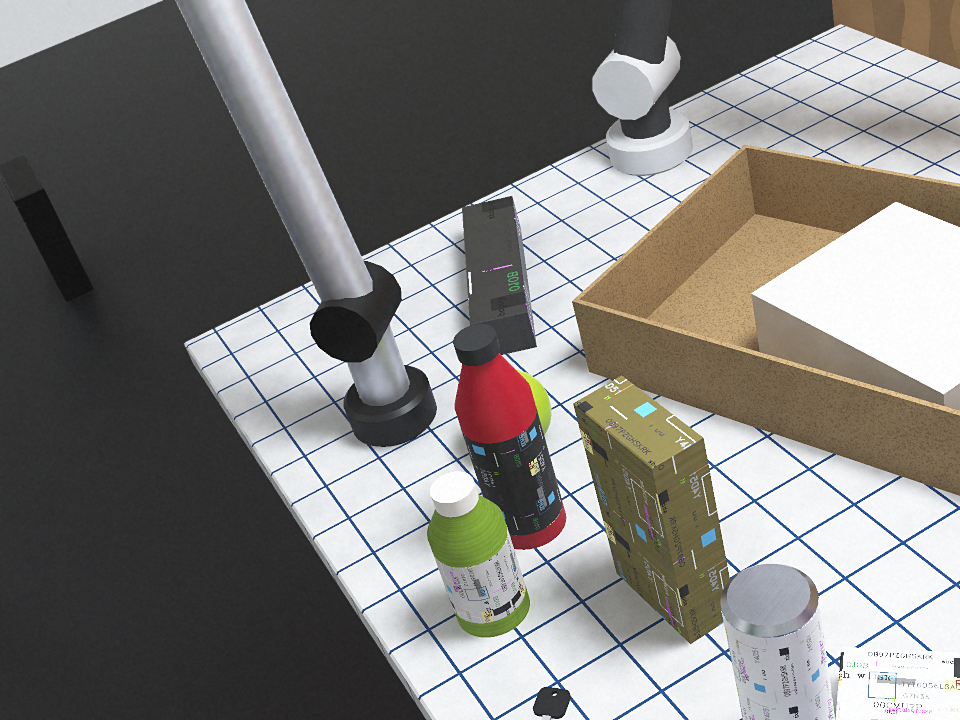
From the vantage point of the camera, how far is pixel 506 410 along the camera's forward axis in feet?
3.052

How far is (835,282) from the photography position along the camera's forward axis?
1.064m

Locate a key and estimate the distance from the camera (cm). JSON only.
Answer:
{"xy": [551, 703], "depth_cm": 88.3}

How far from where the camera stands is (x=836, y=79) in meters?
1.453

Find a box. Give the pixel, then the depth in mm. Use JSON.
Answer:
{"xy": [498, 273], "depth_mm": 1235}

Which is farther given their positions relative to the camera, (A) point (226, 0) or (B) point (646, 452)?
(A) point (226, 0)

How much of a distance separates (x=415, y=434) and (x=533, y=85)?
280.4 centimetres

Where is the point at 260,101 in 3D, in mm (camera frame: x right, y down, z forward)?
(-157, -185, 969)

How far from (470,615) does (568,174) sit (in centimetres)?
62.7

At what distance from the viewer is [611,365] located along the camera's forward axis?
112.7 centimetres

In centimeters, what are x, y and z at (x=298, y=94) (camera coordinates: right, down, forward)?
(-55.5, -81.1, 414.4)

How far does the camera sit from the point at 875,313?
102.2cm

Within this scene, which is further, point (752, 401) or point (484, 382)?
point (752, 401)

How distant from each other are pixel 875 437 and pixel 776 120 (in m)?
0.543

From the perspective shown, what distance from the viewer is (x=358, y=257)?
41.87 inches

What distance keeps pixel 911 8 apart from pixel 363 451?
0.768 metres

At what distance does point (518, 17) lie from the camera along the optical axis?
13.803 feet

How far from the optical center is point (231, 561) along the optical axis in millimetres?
2522

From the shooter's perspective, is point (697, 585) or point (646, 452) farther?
point (697, 585)
